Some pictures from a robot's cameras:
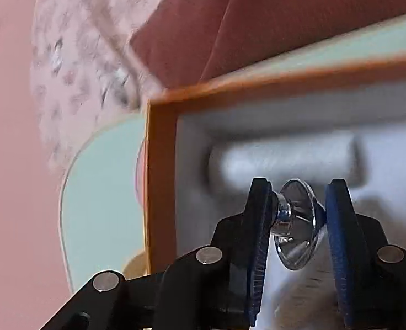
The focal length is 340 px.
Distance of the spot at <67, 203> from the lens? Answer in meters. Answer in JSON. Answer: {"answer_m": 0.232}
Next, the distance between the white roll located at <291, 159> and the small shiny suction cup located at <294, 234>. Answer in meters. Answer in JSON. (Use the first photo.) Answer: {"answer_m": 0.034}
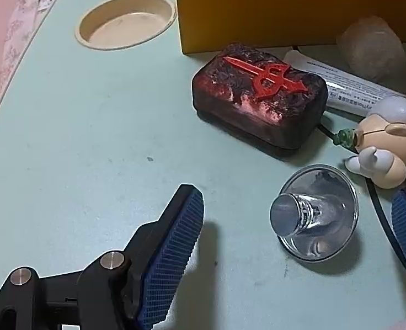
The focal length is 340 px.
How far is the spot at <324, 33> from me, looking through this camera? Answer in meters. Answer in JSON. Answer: {"answer_m": 0.196}
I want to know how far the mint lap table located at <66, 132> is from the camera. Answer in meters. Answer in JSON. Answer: {"answer_m": 0.170}
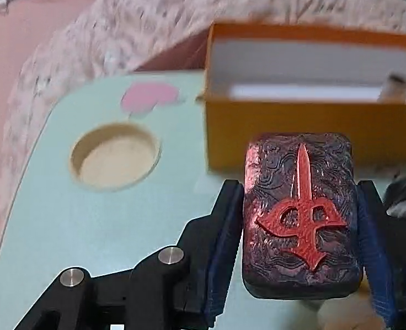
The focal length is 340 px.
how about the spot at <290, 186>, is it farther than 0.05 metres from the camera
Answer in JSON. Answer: {"answer": true}
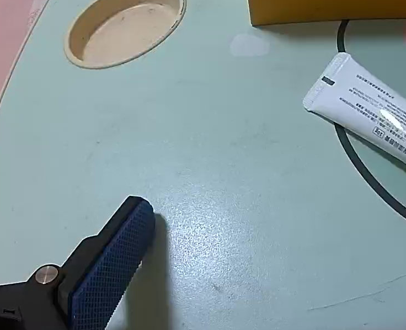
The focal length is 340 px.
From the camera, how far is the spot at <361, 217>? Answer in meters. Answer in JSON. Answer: {"answer_m": 0.107}
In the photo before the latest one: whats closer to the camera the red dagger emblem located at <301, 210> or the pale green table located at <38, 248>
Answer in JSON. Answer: {"answer": "red dagger emblem"}
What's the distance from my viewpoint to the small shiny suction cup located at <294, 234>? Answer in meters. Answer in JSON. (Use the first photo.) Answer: {"answer_m": 0.123}
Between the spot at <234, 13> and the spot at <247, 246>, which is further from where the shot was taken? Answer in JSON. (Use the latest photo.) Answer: {"answer": "spot at <234, 13>"}
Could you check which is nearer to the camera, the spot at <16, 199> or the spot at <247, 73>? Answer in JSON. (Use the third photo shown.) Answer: {"answer": "spot at <16, 199>"}
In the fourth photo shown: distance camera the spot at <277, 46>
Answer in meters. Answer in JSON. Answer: {"answer_m": 0.153}
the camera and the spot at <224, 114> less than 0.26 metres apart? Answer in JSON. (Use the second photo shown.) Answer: {"answer": true}
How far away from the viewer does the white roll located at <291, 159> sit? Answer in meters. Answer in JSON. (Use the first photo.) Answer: {"answer_m": 0.140}
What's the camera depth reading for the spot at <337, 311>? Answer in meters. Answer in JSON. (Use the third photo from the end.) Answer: {"answer_m": 0.110}
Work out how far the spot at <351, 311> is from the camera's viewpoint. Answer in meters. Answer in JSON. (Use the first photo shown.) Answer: {"answer_m": 0.064}
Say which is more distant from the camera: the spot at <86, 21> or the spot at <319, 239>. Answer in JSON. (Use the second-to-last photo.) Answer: {"answer": "spot at <86, 21>"}
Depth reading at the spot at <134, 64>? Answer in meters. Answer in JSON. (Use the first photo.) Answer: {"answer_m": 0.417}
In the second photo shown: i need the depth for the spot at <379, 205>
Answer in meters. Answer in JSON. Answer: {"answer_m": 0.132}
